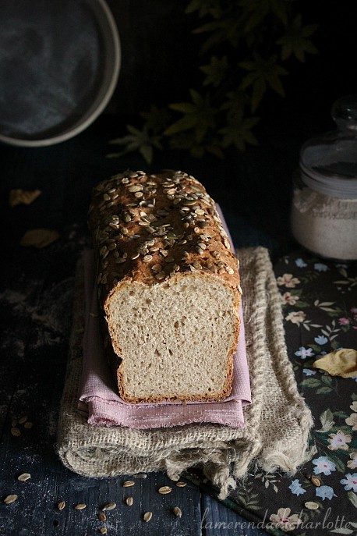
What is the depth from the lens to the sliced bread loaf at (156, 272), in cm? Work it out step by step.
Edges: (154, 174), (184, 401)
Physical size across the line of sight: about 18.9 cm
Size in pixels = sqrt((184 - 154)^2 + (401 - 174)^2) = 229 px
Focal length: about 1130 px
Distance from the camera = focal length * physical size / size in pixels = 1130 * 18.9 / 229 = 93.3 cm
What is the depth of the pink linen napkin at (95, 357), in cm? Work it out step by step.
Edges: (90, 250), (90, 424)
Physical size across the line of sight: about 14.5 cm
Size in pixels = 424 - 250 = 174 px
Distance from the camera = focal length * physical size / size in pixels = 1130 * 14.5 / 174 = 94.2 cm
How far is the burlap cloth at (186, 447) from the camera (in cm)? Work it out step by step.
Edges: (58, 419), (312, 419)
Physical size across the line of sight: about 20.9 cm
Size in pixels = 312 - 58 = 254 px
Distance from the camera = focal length * physical size / size in pixels = 1130 * 20.9 / 254 = 93.0 cm
